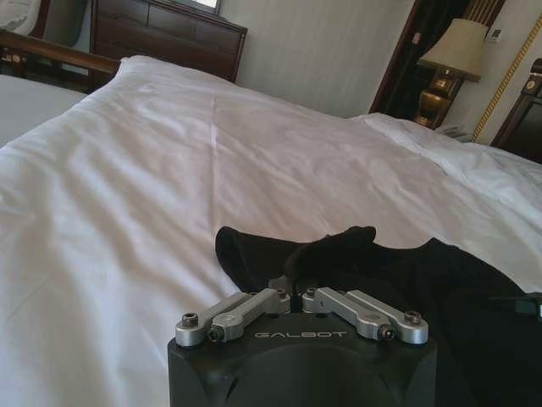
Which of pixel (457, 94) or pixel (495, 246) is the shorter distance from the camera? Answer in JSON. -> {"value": "pixel (495, 246)"}
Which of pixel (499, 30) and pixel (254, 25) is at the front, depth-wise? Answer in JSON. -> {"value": "pixel (499, 30)"}
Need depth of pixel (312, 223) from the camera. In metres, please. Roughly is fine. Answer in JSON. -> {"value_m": 0.5}
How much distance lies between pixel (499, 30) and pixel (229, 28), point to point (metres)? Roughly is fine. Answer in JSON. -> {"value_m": 1.9}
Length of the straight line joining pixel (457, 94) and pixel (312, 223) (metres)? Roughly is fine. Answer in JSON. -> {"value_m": 2.6}
